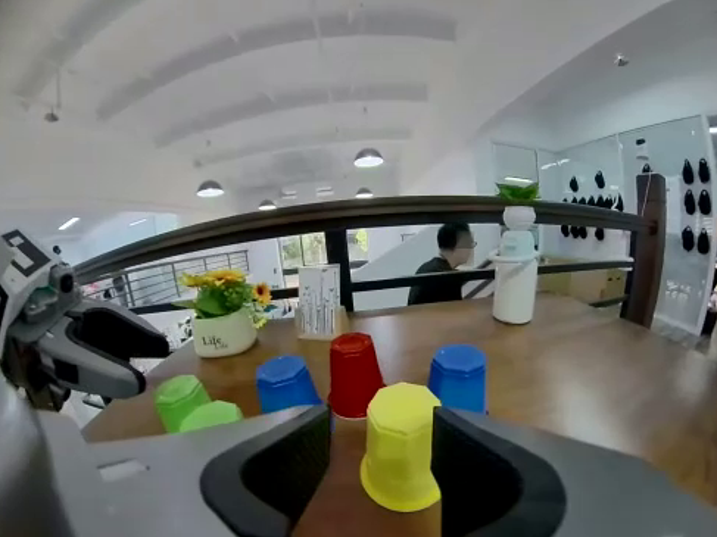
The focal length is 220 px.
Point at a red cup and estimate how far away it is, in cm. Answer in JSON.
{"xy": [355, 367], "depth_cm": 21.8}
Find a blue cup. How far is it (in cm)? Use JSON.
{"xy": [283, 380], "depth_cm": 17.4}
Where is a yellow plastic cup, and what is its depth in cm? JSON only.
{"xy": [398, 480], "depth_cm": 12.4}
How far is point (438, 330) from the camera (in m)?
0.418
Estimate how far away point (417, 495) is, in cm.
12.5
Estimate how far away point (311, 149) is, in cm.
398.7
